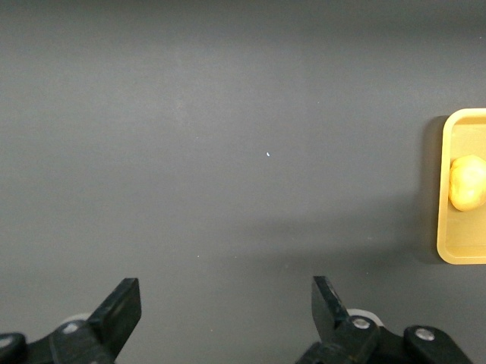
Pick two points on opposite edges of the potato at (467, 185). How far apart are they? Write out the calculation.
Actual size: about 9.2 cm
Endpoints: (467, 155), (467, 211)
Apparent size = 211 - 155 = 56 px
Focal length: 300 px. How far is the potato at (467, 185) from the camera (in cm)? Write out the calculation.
Distance from the camera = focal length * actual size / apparent size = 300 * 9.2 / 56 = 49.3 cm
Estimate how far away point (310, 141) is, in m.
0.51
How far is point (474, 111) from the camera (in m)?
0.47
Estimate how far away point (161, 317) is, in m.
0.54
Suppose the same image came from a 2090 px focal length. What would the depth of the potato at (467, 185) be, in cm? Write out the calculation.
Distance from the camera = focal length * actual size / apparent size = 2090 * 9.2 / 56 = 343.4 cm
